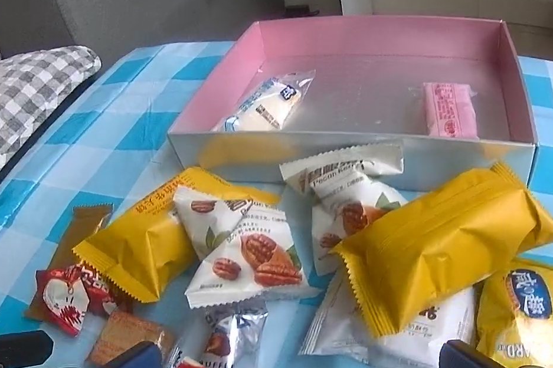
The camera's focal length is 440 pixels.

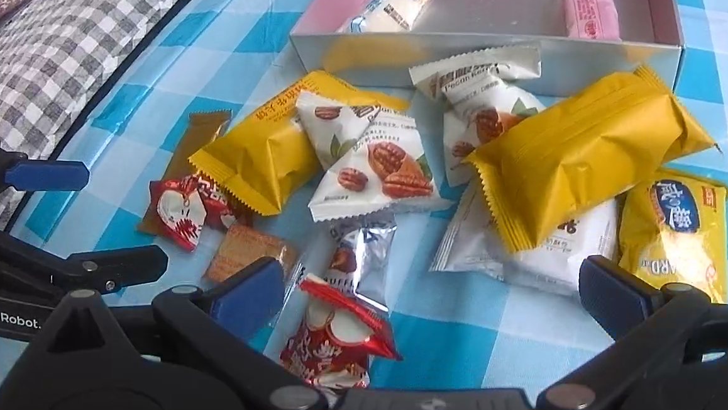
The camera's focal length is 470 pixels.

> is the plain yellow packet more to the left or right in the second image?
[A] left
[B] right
B
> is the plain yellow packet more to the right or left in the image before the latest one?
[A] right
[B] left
A
